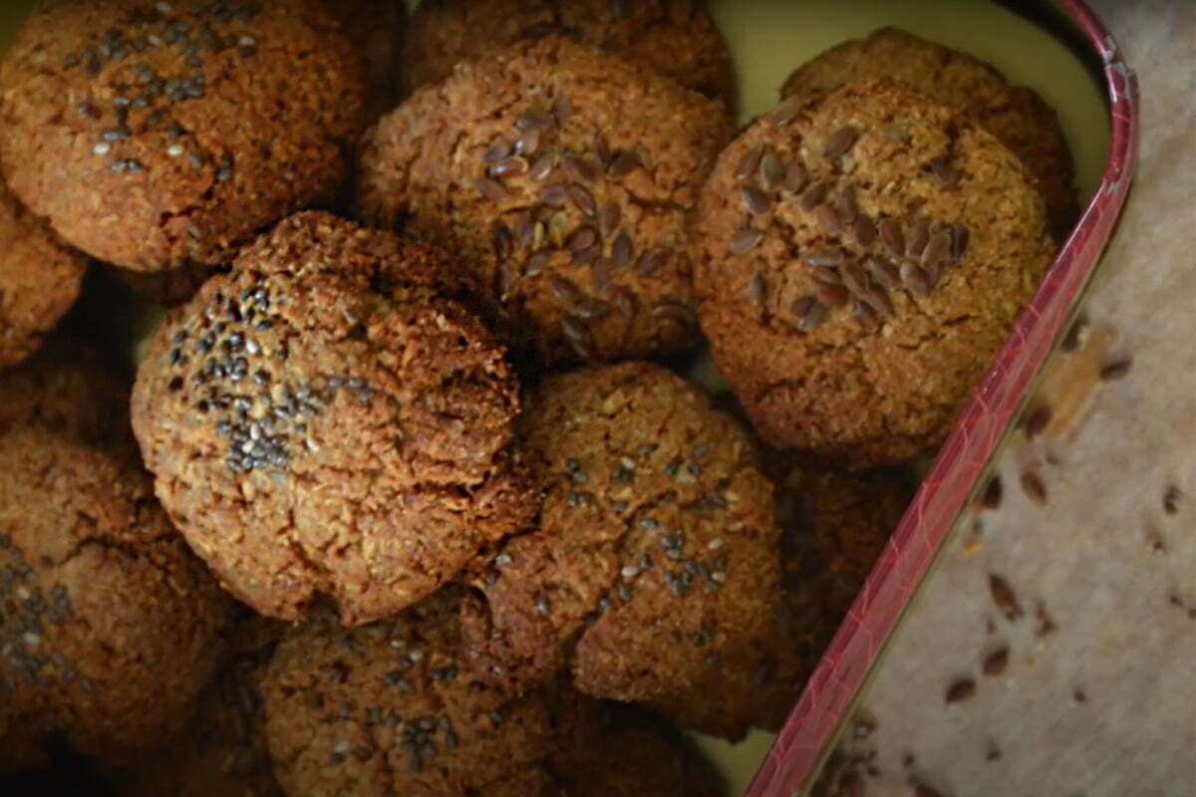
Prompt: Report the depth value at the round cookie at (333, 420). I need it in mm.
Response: 260 mm

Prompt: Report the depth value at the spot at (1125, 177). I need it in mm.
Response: 255 mm

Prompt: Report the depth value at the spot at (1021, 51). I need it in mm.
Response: 289 mm

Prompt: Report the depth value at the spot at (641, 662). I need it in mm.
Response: 275 mm

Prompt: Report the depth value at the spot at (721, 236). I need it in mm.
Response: 281 mm

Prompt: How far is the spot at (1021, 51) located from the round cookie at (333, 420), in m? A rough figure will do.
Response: 0.12 m

